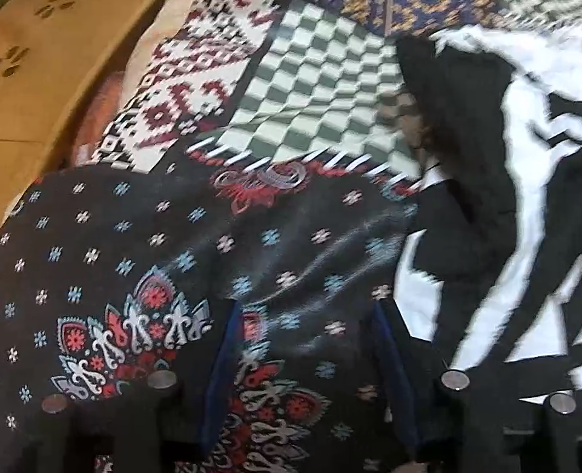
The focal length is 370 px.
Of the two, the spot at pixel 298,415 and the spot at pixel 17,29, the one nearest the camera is the spot at pixel 298,415.
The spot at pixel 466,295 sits 119 mm from the camera.
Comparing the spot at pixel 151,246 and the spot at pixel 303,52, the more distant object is the spot at pixel 303,52.
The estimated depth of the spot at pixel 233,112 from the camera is 225 mm.
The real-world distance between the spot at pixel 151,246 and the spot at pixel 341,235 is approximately 74 mm.
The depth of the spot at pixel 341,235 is 146 mm.
